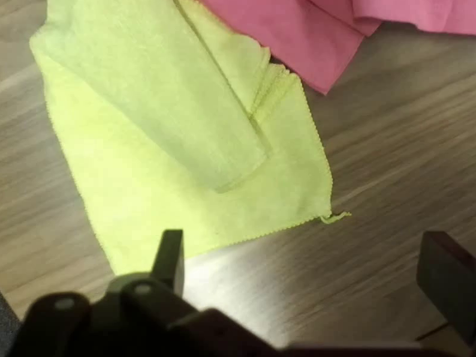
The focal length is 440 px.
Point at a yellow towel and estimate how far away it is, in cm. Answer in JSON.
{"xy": [184, 129], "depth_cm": 24.6}
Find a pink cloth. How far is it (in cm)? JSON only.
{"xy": [307, 9], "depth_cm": 27.4}
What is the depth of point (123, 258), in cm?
29.0
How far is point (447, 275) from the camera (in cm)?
14.1
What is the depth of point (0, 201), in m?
0.294
